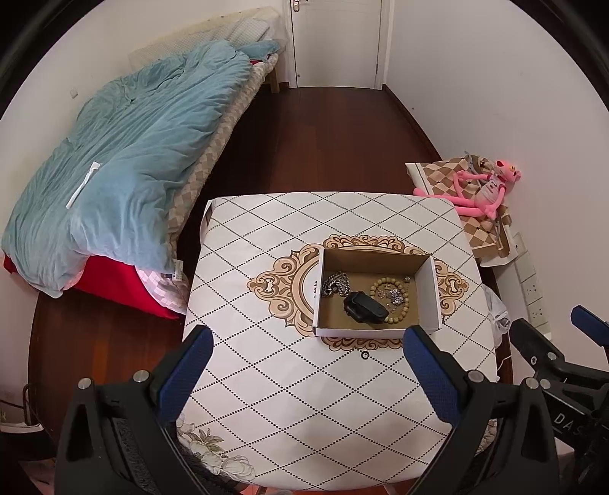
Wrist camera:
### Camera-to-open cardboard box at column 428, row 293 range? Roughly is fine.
0.33 metres

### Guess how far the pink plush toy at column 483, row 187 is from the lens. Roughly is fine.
0.68 metres

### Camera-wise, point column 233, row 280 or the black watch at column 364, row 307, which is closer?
the black watch at column 364, row 307

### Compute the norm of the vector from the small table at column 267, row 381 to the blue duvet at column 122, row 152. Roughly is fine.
0.59 metres

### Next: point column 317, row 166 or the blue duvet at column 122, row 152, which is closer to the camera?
the blue duvet at column 122, row 152

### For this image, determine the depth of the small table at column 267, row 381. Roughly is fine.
0.32 metres

